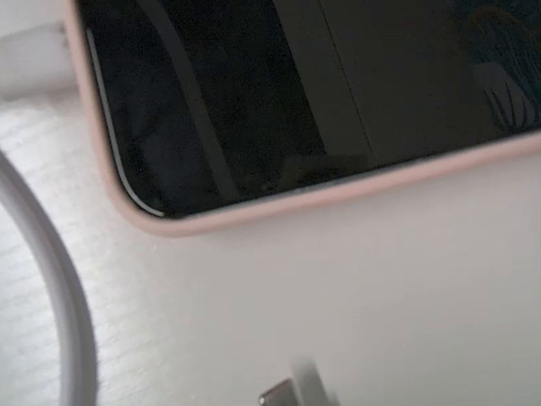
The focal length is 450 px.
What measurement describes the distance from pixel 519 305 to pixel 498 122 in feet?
0.121

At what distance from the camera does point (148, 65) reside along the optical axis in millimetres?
90

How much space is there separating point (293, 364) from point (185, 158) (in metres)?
0.046

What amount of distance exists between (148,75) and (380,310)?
0.065 metres

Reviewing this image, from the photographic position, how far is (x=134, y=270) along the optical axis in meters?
0.101

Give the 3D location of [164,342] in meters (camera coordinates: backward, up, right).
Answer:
(-0.100, -0.029, -0.023)

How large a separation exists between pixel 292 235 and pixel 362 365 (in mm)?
30

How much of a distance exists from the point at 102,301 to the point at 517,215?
0.091 meters

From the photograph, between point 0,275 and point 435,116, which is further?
point 0,275

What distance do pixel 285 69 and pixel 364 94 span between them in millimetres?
16

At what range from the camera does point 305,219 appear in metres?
0.097

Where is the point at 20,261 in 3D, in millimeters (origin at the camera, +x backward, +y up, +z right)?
(-104, -12, -54)

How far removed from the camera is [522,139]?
0.082 metres

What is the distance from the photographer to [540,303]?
9.1cm

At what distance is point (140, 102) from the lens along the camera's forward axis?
9.1 centimetres

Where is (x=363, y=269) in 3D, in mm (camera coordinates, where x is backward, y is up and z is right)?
(-95, -13, 20)

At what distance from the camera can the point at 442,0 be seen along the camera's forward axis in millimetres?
84

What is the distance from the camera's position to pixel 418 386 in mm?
94

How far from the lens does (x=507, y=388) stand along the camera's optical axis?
91 mm
